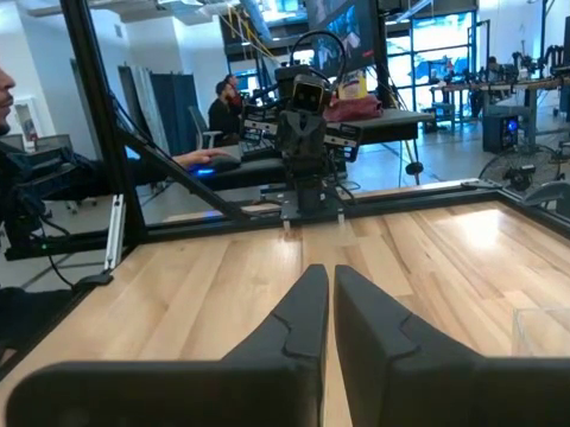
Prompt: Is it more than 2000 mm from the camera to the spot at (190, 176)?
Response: no

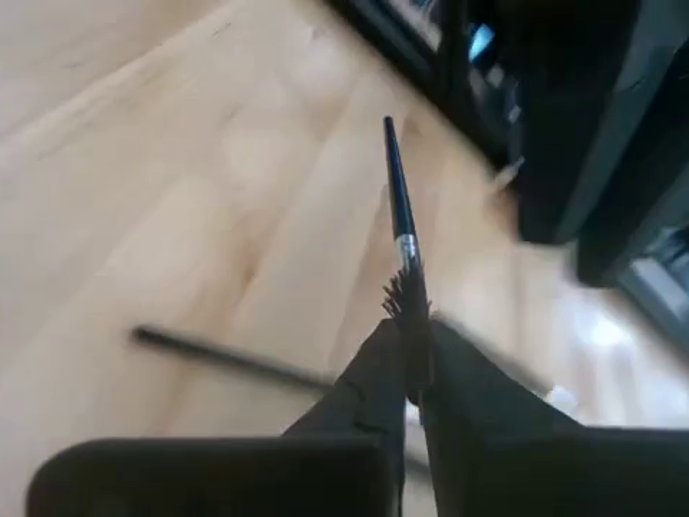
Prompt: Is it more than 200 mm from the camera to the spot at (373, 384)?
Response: no

